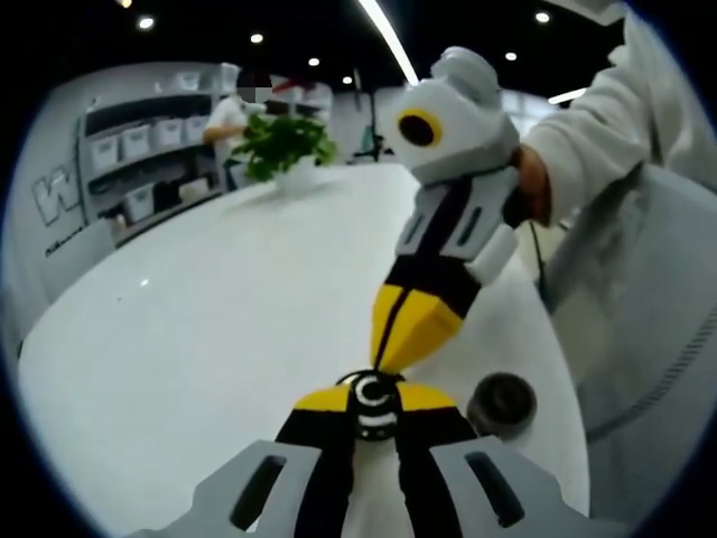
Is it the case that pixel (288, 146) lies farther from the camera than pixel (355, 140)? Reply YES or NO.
NO

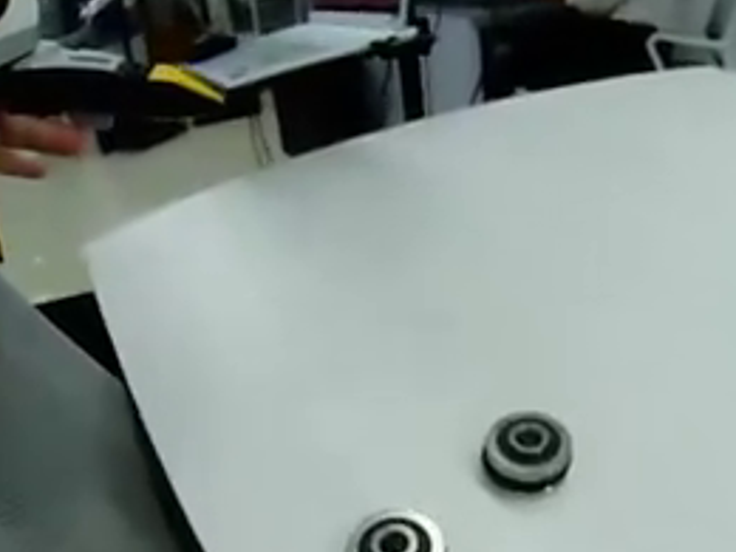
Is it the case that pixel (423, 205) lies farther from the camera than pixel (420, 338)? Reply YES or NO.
YES

